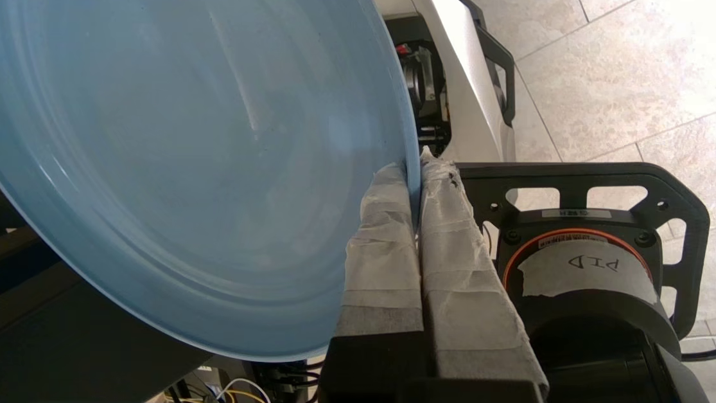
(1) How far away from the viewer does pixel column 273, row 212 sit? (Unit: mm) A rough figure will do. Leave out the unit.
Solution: 200
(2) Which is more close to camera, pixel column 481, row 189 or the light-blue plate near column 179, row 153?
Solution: light-blue plate near column 179, row 153
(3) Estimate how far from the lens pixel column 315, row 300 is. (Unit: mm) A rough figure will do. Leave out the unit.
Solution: 194
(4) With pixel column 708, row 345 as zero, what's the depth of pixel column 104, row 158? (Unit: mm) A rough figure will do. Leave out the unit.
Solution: -1035
